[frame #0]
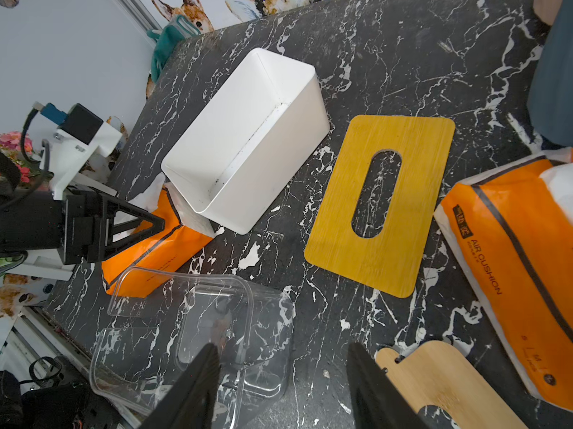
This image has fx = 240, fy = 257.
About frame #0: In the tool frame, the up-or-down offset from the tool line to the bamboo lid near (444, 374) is 0.124 metres down.
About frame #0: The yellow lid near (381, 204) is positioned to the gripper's right.
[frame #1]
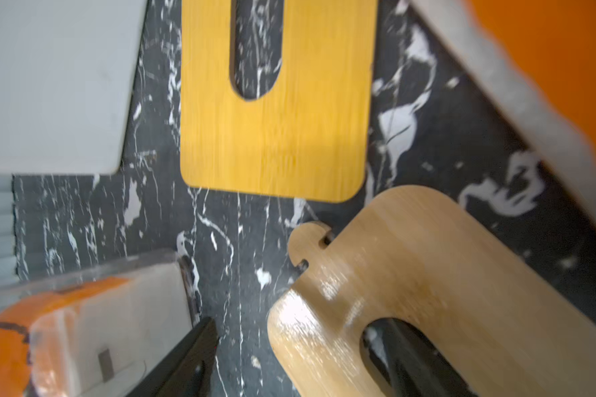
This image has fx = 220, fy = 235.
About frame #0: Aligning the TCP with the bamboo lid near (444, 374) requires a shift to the right.
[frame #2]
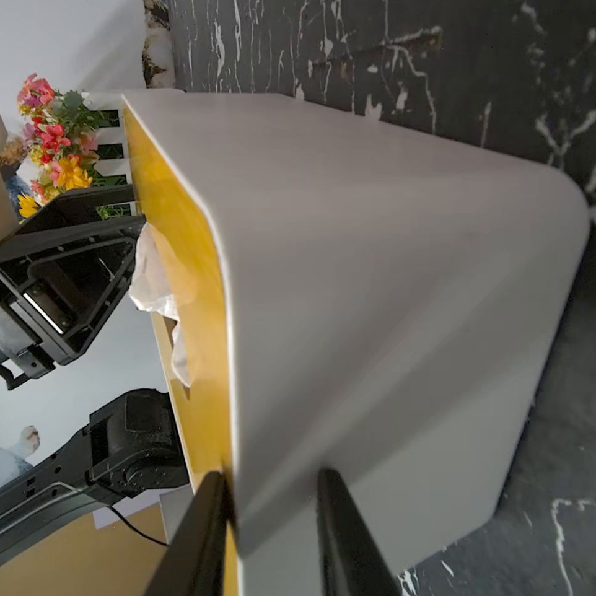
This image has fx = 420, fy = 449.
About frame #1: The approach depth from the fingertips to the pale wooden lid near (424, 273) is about 0.005 metres.
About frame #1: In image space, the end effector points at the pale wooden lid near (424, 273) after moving up.
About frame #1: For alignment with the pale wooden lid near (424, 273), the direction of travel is right.
